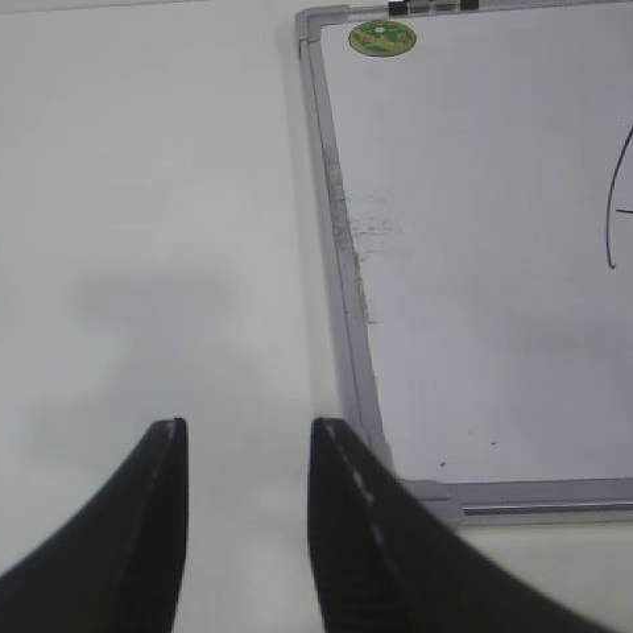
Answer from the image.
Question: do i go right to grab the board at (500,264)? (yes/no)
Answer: Yes

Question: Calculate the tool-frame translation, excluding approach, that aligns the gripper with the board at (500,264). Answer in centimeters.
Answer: Right by 15.0 cm, then down by 4.7 cm

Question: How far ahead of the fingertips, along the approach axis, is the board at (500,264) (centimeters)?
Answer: 26.1 cm

